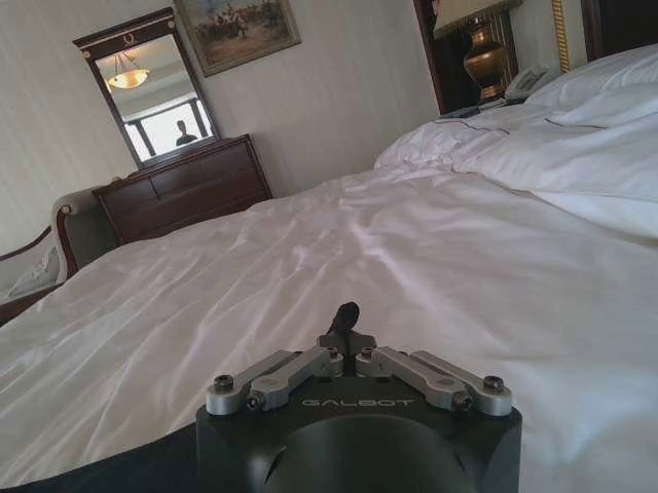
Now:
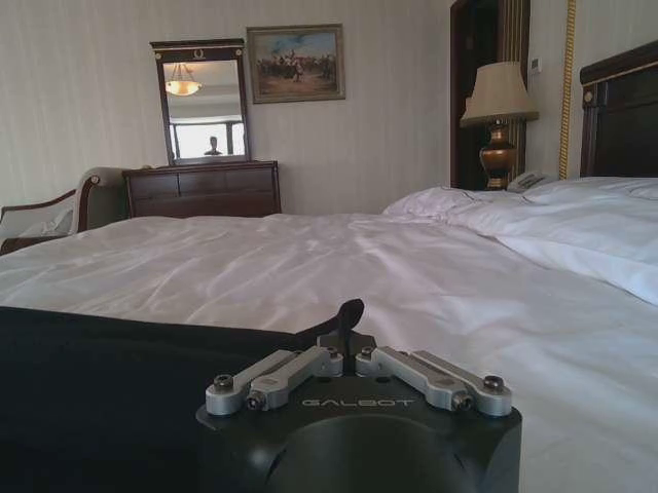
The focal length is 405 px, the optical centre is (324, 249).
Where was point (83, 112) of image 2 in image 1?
[32, 139]
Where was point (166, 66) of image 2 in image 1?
[100, 62]
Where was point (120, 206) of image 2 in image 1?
[104, 228]
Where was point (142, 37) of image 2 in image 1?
[62, 38]
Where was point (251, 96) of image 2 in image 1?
[200, 69]
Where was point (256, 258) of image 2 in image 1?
[232, 306]
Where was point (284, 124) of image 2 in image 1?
[244, 90]
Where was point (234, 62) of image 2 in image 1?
[170, 36]
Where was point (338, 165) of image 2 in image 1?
[314, 118]
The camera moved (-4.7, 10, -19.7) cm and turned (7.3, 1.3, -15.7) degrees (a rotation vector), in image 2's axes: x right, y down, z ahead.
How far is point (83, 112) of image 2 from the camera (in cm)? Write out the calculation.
In image 1: (32, 139)
Lens distortion: small
With the camera's turn undone = (32, 139) rotated by (-7.3, -1.3, 15.7) degrees = (62, 117)
Disparity in x = 62 - 83 = -21 px
Pixels from centre = 62 - 324 = -262 px
Depth = (focal length * move right - pixels from centre * move ahead) / disparity = (405 * (-4.7) - (-262) * (-19.7)) / (-21) = (-1903.5 - 5161.4) / (-21) = -7064.9 / (-21) = 336.4 cm
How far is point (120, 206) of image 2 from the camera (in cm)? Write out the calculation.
In image 1: (104, 228)
Lens distortion: small
With the camera's turn undone = (104, 228) rotated by (-7.3, -1.3, 15.7) degrees = (101, 219)
Disparity in x = 101 - 120 = -19 px
Pixels from centre = 101 - 324 = -223 px
Depth = (focal length * move right - pixels from centre * move ahead) / disparity = (405 * (-4.7) - (-223) * (-19.7)) / (-19) = (-1903.5 - 4393.1) / (-19) = -6296.6 / (-19) = 331.4 cm
